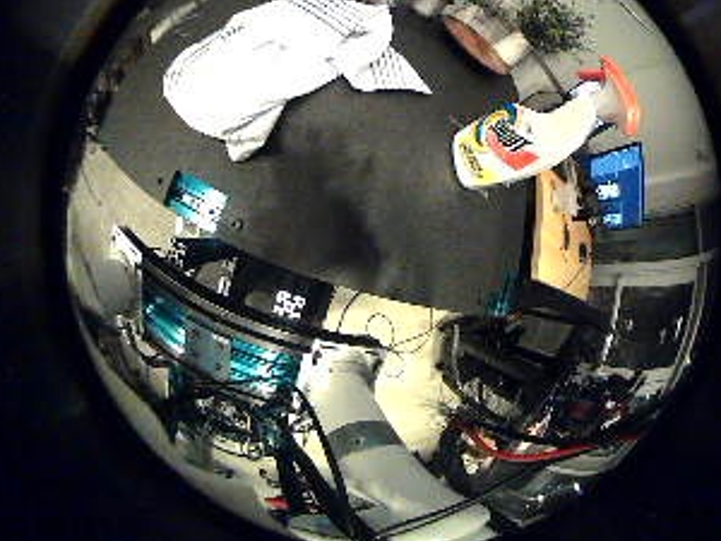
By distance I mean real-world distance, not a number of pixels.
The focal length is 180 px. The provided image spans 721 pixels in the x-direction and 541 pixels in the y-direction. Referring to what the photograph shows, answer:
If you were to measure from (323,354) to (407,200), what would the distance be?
0.275m

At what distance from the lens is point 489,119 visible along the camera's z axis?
145 mm

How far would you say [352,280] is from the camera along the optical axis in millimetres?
217

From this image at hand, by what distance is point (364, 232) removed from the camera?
0.692ft

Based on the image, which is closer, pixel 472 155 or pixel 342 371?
pixel 472 155

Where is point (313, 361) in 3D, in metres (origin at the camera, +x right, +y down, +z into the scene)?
(-0.080, 0.155, 0.297)

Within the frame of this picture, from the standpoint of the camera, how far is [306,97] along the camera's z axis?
0.162 m

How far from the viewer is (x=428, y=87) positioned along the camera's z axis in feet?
0.640

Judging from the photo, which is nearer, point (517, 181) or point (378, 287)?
point (378, 287)

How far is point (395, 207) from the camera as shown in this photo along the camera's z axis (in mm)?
216

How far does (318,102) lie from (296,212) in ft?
0.496

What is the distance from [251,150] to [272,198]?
5.8 centimetres

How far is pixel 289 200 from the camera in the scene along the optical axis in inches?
7.30

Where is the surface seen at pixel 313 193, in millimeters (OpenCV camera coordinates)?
(-55, -84, 190)

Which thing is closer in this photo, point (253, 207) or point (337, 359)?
point (253, 207)

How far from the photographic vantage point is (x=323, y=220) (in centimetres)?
19.8

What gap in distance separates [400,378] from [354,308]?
69.1 centimetres

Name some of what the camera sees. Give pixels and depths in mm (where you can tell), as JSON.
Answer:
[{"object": "white spray bottle", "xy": [525, 138], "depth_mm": 110}, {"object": "blue screen", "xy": [616, 186]}, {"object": "small blue card", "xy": [195, 200]}, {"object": "white striped cloth", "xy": [284, 63]}]
